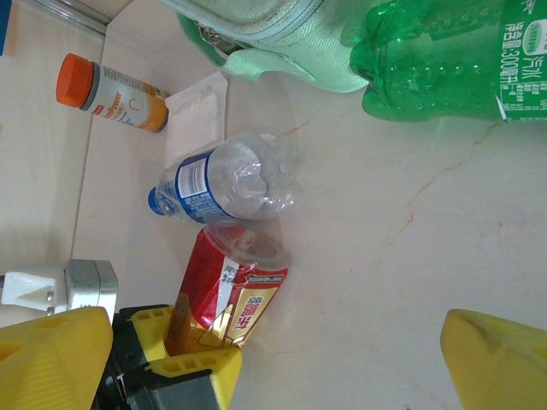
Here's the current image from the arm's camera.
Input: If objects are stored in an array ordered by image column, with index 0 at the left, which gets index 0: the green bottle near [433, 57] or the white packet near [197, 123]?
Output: the white packet
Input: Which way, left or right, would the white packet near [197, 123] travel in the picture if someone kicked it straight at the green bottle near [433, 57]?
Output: right
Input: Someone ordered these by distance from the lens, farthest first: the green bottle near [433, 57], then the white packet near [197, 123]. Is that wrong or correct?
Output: wrong
